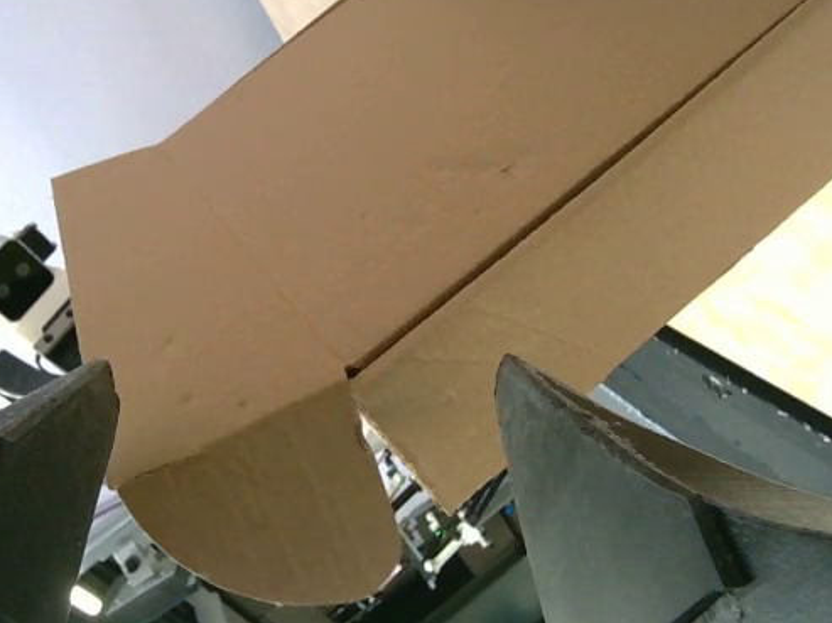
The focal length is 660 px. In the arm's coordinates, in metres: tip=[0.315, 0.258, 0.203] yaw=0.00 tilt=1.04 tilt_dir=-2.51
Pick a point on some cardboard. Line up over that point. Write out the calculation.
Cardboard: at (513, 151)
Where the gripper would land: (307, 368)
Error right in the image ≈ -0.016 m (as if seen from straight overhead; perspective puts the point's pixel right of the landing spot)
Error up in the image ≈ -0.025 m (as if seen from straight overhead; perspective puts the point's pixel above the landing spot)
Image right, in the arm's axes = (cos(yaw), sin(yaw)) = (cos(0.00), sin(0.00)) = (1.000, 0.000)
Image up, in the arm's axes = (-sin(yaw), cos(yaw)) = (0.000, 1.000)
Move = error right × image right + error up × image up = -0.016 × (1.000, 0.000) + (-0.025) × (0.000, 1.000) = (-0.016, -0.025) m
Target = tip + move = (0.315, 0.258) + (-0.016, -0.025) = (0.299, 0.233) m
Distance to move = √((-0.016)² + (-0.025)²) = 0.030 m
Lined up already (within 0.02 m)? 0.030 ≥ 0.02, so no
